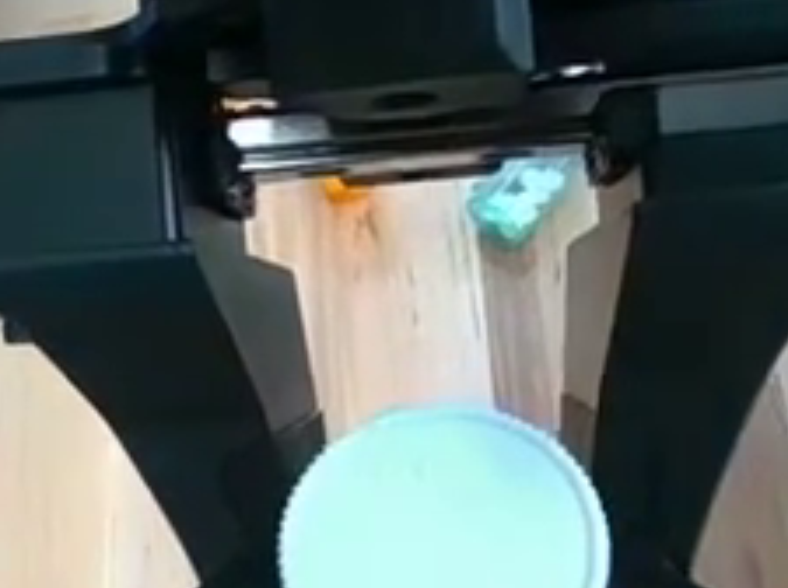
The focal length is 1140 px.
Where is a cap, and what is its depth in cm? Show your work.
Position in the image: (446, 523)
Edge pixels: (281, 561), (607, 561)
Size in pixels = 607 − 281 = 326 px
Actual size ≈ 2.5 cm
Depth = focal length × actual size / size in pixels = 1140 × 2.5 / 326 = 8.7 cm
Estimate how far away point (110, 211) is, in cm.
9.7
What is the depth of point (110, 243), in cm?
9.8
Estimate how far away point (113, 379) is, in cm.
11.2
